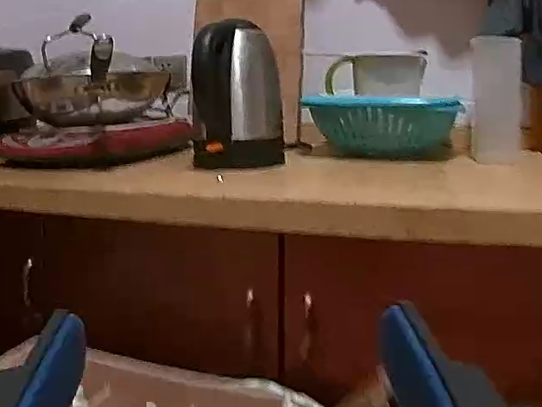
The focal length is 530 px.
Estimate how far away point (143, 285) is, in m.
0.71
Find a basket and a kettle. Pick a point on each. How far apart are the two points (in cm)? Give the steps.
Basket: at (359, 124), depth: about 85.8 cm
Kettle: at (235, 85), depth: about 78.5 cm
Gap in the image plane: about 21.2 cm
Depth gap = 85.8 - 78.5 = 7.3 cm
Straight-line distance = sqrt(gap in the image plane^2 + depth gap^2) = sqrt(21.2^2 + 7.3^2) = 22.4 cm
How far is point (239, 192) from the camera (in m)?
0.65
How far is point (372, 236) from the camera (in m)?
0.57
